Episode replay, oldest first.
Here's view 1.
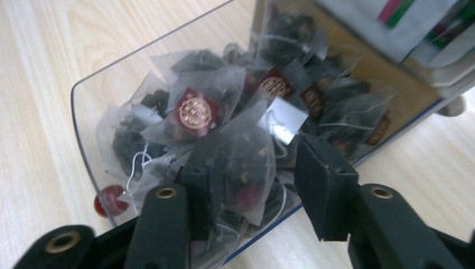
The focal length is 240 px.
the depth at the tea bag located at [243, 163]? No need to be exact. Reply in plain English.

The estimated depth of the tea bag located at [243, 163] from the camera is 9 centimeters.

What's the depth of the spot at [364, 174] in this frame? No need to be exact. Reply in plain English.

The distance between the lens and the spot at [364, 174] is 19 centimeters.

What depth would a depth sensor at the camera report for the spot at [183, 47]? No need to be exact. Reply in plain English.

Looking through the camera, the spot at [183, 47] is about 15 centimeters away.

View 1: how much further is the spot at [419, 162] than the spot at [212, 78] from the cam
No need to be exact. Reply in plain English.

Relative to the spot at [212, 78], the spot at [419, 162] is further back by 7 centimeters.

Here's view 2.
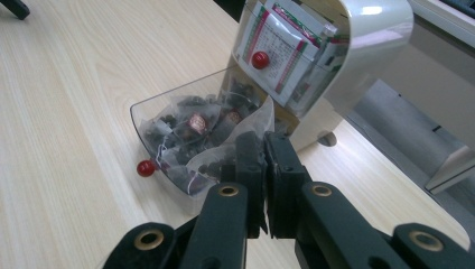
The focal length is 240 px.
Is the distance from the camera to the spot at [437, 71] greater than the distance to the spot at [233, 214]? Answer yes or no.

yes

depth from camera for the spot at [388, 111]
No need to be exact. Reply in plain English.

From the lens, the spot at [388, 111] is about 192 centimeters away.

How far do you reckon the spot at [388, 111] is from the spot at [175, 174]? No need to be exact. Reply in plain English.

The direct distance between the spot at [388, 111] and the spot at [175, 174] works out to 212 centimeters.

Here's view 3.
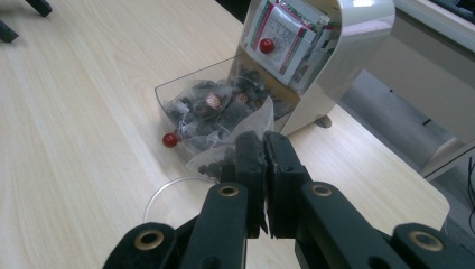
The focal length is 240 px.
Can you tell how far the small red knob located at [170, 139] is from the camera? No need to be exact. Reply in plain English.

The estimated depth of the small red knob located at [170, 139] from the camera is 28 centimeters.

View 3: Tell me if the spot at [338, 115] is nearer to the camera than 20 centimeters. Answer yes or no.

no

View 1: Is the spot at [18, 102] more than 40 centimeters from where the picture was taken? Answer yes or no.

no

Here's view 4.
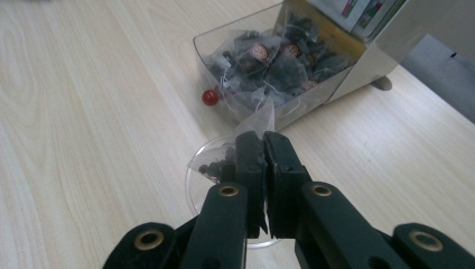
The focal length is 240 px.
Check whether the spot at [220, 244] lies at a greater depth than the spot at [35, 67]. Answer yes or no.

no

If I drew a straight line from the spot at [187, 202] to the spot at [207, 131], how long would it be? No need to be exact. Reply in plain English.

The straight-line distance between the spot at [187, 202] and the spot at [207, 131] is 8 centimeters.

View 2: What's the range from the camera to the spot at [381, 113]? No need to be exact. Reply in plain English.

The picture puts the spot at [381, 113] at a depth of 187 centimeters.

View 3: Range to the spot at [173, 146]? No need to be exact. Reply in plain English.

From the lens, the spot at [173, 146] is about 29 centimeters away.

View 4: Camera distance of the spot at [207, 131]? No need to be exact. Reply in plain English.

The depth at the spot at [207, 131] is 27 centimeters.

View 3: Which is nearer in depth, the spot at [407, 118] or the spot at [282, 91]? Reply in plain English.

Looking at the spot at [407, 118] and the spot at [282, 91], the camera sits closer to the spot at [282, 91].

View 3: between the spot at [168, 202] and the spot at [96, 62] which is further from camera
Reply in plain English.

Seen from the camera, of the spot at [168, 202] and the spot at [96, 62] the further one is the spot at [96, 62].

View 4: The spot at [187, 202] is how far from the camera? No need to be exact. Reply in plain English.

From the lens, the spot at [187, 202] is about 22 centimeters away.

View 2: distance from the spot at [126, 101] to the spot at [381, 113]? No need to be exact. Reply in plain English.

The segment joining the spot at [126, 101] and the spot at [381, 113] has a length of 199 centimeters.

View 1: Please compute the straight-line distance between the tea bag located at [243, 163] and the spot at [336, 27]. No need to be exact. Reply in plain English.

The distance from the tea bag located at [243, 163] to the spot at [336, 27] is 8 centimeters.

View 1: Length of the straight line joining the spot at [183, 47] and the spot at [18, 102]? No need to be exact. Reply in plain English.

The segment joining the spot at [183, 47] and the spot at [18, 102] has a length of 15 centimeters.

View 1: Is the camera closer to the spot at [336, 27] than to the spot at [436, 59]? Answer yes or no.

no

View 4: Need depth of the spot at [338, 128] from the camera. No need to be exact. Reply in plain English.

The spot at [338, 128] sits 31 centimeters from the camera.

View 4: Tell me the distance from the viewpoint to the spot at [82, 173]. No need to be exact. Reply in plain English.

The spot at [82, 173] lies at roughly 22 centimeters from the camera.

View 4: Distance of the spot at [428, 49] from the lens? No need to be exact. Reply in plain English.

The spot at [428, 49] sits 190 centimeters from the camera.

